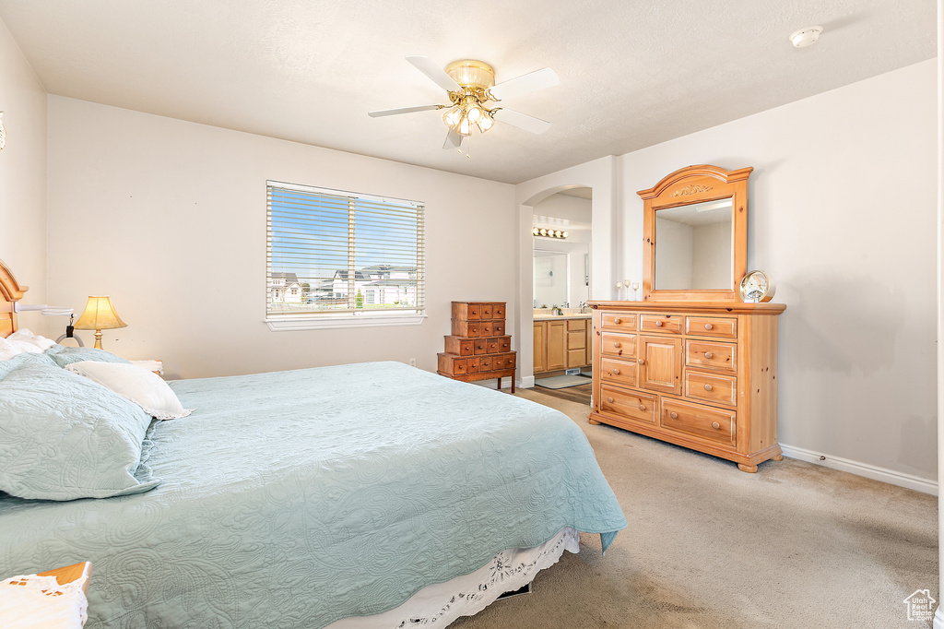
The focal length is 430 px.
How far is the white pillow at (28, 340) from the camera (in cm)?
201.2
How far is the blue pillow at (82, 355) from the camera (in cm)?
196.3
